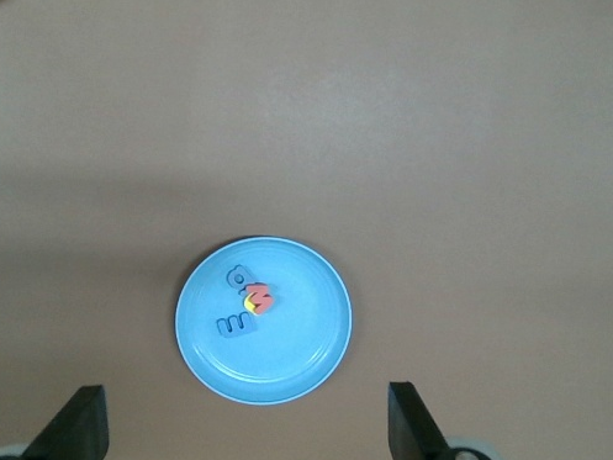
Relative to the camera, pixel <368, 358> sits at a depth of 58 centimetres.
The estimated depth of pixel <243, 42> from the camera is 50 centimetres.
The z-distance from the camera to pixel <427, 339> is 59 centimetres.
